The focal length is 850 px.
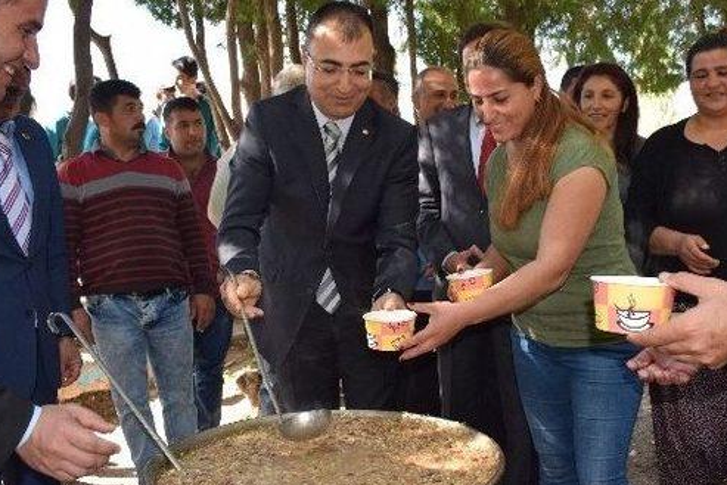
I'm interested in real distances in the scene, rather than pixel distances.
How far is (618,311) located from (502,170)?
132 cm

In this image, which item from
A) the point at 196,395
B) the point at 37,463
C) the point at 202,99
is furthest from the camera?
the point at 202,99

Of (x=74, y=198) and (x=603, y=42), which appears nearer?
(x=74, y=198)

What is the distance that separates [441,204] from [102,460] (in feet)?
8.83

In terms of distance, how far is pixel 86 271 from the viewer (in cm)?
469

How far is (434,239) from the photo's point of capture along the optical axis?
173 inches

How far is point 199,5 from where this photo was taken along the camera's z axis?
13.3 m

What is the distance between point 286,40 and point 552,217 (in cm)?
1215

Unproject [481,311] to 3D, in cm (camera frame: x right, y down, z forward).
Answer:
(43, 25, 303)

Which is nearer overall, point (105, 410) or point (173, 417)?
point (173, 417)

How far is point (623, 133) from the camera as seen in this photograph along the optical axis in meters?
4.87

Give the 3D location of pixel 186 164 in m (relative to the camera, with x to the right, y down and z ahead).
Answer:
(-1.23, -0.54, 5.97)

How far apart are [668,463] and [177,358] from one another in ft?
9.25

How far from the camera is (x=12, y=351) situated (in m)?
3.34

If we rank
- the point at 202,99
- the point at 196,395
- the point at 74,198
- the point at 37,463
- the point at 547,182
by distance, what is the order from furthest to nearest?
the point at 202,99 > the point at 196,395 > the point at 74,198 > the point at 547,182 > the point at 37,463

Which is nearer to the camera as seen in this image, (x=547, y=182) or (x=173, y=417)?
(x=547, y=182)

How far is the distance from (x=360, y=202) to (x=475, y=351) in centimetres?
116

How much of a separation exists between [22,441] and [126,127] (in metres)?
3.07

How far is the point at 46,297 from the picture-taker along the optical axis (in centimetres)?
359

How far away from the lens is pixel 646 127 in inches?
1119

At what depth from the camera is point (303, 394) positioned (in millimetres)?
3628

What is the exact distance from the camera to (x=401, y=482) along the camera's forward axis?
2.42 meters

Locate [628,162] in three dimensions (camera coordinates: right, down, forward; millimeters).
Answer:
(1542, -463, 4858)
